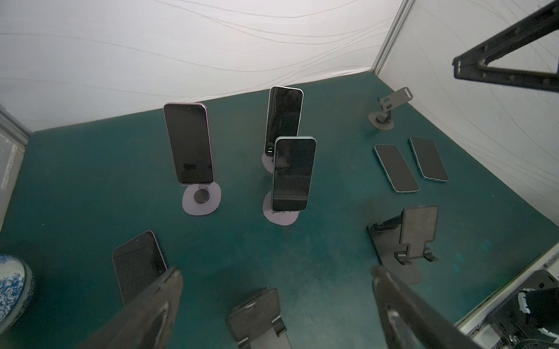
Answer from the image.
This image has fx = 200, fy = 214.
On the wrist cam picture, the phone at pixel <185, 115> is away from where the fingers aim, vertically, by 1.3 centimetres up.
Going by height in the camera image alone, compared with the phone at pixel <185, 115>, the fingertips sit lower.
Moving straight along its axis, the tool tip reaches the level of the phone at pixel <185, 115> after 27.2 centimetres.
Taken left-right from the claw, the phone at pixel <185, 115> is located 15.4 centimetres left.
